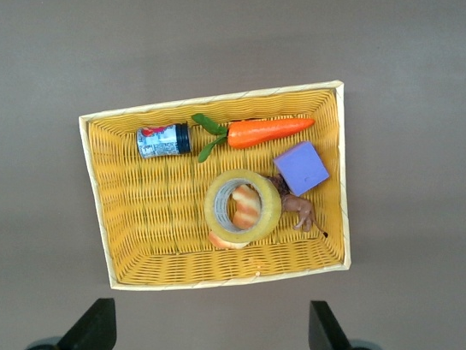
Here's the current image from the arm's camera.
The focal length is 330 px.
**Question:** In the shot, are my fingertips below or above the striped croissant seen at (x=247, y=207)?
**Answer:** below

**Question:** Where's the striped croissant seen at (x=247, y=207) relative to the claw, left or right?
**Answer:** right

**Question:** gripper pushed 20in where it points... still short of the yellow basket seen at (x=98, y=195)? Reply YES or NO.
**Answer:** NO

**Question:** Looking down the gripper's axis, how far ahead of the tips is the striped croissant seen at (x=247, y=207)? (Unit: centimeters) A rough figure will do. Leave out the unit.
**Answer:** 37

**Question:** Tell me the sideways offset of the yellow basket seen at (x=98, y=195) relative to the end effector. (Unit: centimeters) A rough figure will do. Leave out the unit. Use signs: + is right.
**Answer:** -20

